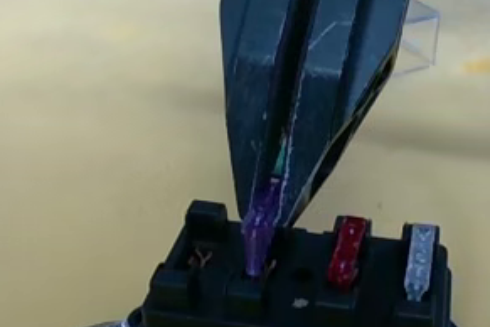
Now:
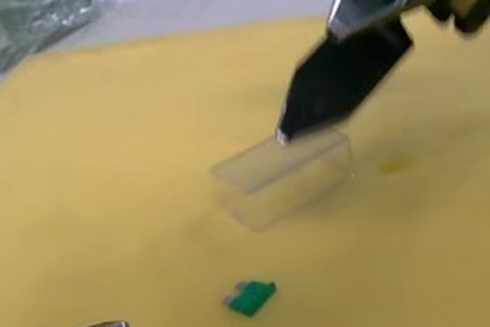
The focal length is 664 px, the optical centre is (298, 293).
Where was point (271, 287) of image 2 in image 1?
hidden
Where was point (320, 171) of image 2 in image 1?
hidden
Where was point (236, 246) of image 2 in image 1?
hidden
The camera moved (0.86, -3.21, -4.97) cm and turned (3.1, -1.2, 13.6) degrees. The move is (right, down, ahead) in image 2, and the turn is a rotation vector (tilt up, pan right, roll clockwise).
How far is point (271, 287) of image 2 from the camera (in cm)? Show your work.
Match in image 1: hidden, so can't triangulate
Estimated depth ≈ 27.9 cm
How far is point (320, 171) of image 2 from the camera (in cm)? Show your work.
Match in image 1: hidden, so can't triangulate
Estimated depth ≈ 34.2 cm
